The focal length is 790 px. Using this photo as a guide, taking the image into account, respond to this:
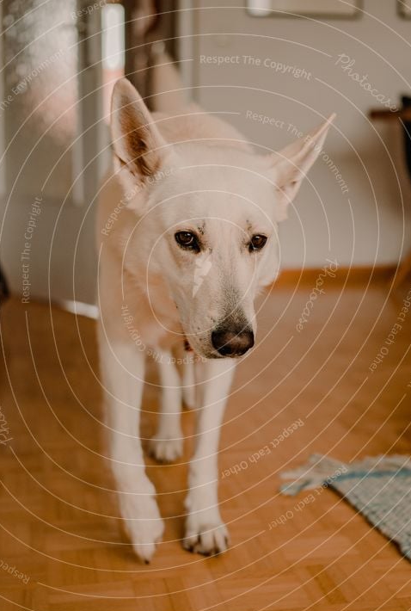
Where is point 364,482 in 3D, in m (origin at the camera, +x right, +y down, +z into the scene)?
(0.42, 0.46, 2.07)

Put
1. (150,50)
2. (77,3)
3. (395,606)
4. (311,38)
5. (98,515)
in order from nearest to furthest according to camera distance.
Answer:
1. (395,606)
2. (98,515)
3. (77,3)
4. (311,38)
5. (150,50)

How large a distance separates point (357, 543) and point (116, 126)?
3.48 feet

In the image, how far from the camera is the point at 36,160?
446 centimetres

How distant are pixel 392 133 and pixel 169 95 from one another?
2944mm

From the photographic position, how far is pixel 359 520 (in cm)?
190

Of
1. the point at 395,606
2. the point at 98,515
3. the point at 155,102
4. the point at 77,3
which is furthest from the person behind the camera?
the point at 77,3

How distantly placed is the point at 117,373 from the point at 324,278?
11.0 ft

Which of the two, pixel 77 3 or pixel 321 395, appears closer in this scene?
pixel 321 395

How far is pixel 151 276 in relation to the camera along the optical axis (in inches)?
66.2

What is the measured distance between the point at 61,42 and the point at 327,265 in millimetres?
2104

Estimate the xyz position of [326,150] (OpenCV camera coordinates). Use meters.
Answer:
(0.75, -0.97, 4.90)

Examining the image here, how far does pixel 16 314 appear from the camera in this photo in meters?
4.01

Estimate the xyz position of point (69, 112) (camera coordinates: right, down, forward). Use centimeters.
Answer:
(-72, -103, 416)

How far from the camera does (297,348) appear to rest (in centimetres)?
345

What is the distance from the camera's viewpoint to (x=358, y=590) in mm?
1598

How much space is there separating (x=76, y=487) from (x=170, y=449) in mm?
299

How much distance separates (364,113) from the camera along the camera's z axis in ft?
16.2

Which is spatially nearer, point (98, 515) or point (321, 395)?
point (98, 515)

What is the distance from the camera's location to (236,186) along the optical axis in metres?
1.60

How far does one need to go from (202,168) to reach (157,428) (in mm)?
1008

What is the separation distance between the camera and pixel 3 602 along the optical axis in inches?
60.4

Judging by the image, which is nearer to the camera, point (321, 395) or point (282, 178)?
point (282, 178)
